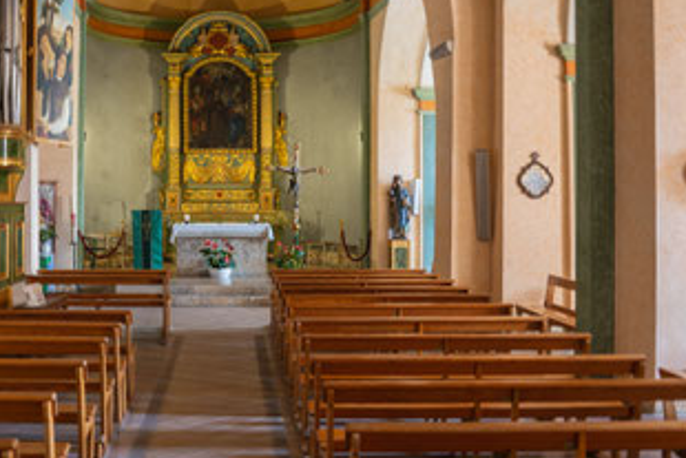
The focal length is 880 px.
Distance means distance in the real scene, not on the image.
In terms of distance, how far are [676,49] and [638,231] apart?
142cm

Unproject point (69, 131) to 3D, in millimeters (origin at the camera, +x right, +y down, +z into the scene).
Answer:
(-3630, -1287, 11337)

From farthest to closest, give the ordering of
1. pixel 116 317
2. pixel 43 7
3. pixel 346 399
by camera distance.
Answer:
1. pixel 43 7
2. pixel 116 317
3. pixel 346 399

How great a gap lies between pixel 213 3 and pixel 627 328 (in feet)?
45.8

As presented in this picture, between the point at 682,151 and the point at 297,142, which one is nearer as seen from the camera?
the point at 682,151

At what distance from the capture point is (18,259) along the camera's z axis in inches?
351

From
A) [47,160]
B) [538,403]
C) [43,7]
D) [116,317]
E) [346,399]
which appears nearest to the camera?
[346,399]

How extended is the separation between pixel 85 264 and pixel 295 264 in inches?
173

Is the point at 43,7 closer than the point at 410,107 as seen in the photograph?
Yes

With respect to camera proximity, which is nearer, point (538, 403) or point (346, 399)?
point (346, 399)

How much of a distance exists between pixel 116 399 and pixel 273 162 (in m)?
12.8

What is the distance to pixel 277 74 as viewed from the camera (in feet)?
62.5

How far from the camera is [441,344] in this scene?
19.1 ft

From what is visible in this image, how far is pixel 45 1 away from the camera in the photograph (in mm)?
10065

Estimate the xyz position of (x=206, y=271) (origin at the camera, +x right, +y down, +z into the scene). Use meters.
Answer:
(-2.16, 0.67, 13.89)

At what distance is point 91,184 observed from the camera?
1833 cm

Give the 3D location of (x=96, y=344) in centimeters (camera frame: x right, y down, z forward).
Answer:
(-145, 68, 511)

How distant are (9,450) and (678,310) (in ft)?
18.2

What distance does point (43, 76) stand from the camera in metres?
10.0

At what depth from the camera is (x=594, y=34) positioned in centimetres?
765

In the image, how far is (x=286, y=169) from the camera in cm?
1655

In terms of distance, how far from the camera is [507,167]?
10852 mm

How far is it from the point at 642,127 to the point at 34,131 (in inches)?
252
